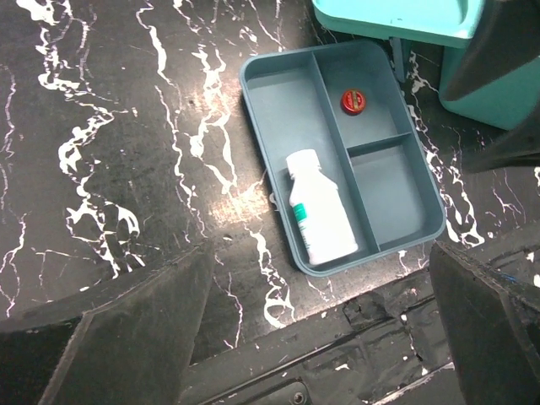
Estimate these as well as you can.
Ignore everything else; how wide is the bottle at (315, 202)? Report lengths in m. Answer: 0.043 m
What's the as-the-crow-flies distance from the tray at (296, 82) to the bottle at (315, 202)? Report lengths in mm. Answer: 141 mm
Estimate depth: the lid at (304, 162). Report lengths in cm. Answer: 32.7 cm
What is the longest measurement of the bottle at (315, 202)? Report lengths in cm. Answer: 10.0 cm
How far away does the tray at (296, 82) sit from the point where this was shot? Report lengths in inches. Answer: 14.9 in
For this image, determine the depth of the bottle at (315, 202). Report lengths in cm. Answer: 31.7 cm
